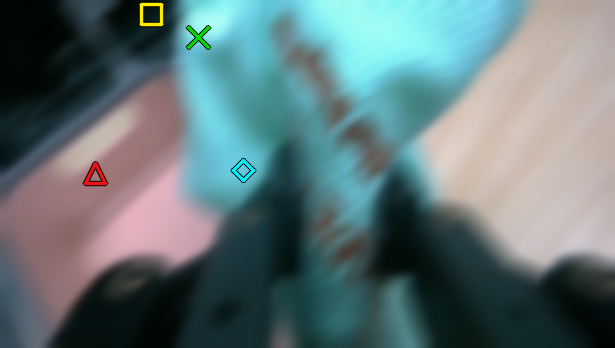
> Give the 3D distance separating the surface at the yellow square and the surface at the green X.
Close to 1791 mm.
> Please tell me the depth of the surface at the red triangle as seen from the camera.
297 mm or so.
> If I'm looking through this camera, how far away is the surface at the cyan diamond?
Approximately 110 mm.
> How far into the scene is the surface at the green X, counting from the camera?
About 102 mm.
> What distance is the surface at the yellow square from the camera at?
The depth is 1552 mm.
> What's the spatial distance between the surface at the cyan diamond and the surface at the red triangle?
It's about 258 mm.
